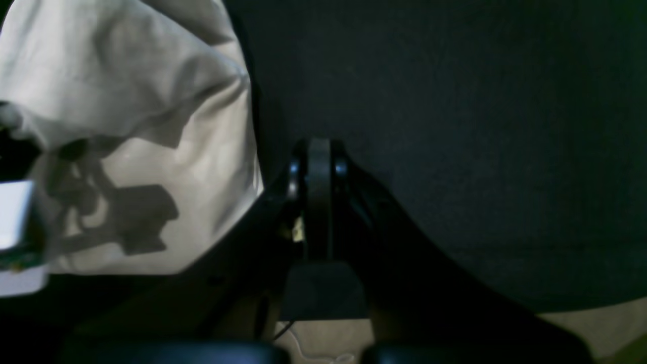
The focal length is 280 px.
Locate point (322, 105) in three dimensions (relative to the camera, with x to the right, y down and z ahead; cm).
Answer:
(-0.1, -5.1, 18.4)

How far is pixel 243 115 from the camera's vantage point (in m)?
0.180

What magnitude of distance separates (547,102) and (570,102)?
0.014m

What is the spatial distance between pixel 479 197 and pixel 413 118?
0.071m

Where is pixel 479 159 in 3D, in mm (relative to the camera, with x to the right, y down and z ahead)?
(103, -15, 183)

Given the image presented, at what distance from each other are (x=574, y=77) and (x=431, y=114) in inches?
3.42

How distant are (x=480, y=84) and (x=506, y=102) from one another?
0.066 feet

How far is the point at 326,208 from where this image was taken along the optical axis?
0.296ft

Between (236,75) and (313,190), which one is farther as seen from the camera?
(236,75)

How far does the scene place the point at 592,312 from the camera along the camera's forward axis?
20.3cm

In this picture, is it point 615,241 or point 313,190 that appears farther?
point 615,241

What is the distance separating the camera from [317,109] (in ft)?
0.607

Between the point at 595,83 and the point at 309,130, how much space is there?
17.9cm

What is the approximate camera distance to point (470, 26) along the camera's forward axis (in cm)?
16.7

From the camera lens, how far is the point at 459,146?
182mm

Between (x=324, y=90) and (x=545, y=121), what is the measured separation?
0.142m

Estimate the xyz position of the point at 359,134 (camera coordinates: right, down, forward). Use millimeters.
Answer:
(24, -32, 186)

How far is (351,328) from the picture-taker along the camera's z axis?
0.223 m

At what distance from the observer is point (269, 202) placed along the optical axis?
81mm

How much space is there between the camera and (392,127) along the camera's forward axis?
0.183m
